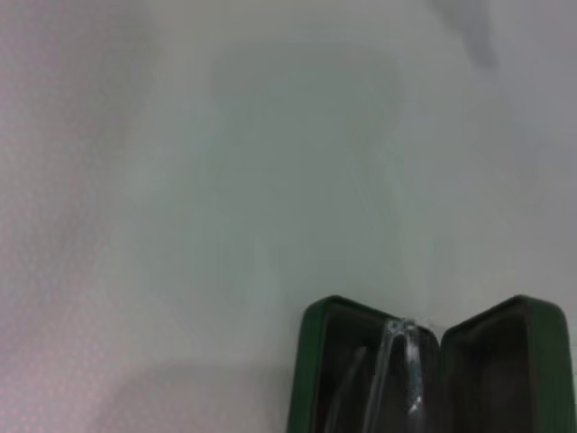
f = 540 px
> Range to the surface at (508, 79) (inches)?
about 14.7 inches
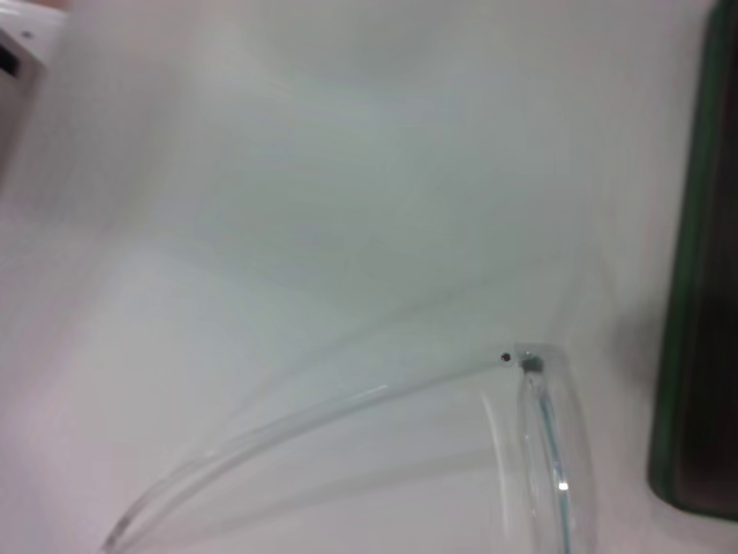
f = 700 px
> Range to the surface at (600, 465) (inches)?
about 8.3 inches
